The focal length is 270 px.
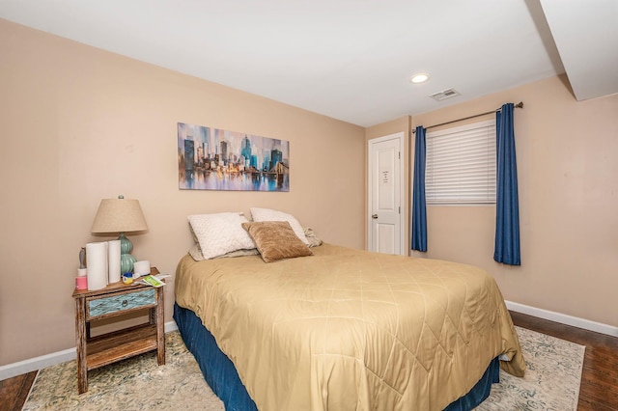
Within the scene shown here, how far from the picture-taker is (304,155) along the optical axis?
347 centimetres

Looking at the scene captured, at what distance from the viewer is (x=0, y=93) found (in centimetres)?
182

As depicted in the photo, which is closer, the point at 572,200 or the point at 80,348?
the point at 80,348

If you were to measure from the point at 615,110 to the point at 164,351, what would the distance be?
165 inches

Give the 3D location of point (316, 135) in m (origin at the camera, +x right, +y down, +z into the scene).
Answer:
(0.10, -0.93, 3.60)

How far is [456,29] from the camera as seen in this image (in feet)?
6.27

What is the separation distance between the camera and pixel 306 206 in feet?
11.4

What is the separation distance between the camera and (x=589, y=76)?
212 cm

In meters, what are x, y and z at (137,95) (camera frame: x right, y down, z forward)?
(-1.46, -0.93, 2.31)

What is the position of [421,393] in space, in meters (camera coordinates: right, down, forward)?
(0.47, 0.78, 1.13)

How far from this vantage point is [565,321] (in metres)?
2.63

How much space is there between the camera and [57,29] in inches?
76.0

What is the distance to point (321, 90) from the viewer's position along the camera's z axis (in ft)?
9.57

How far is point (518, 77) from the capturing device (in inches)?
104

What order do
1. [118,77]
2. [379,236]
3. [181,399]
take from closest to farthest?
[181,399] → [118,77] → [379,236]

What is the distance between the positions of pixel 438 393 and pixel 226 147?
2558 mm

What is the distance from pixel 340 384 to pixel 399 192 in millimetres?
3255

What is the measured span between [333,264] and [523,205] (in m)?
2.31

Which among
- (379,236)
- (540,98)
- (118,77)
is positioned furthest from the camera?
(379,236)

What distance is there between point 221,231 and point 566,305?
11.0 feet

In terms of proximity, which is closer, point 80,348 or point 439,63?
point 80,348

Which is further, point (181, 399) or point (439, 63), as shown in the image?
point (439, 63)

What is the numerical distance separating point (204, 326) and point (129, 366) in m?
0.67
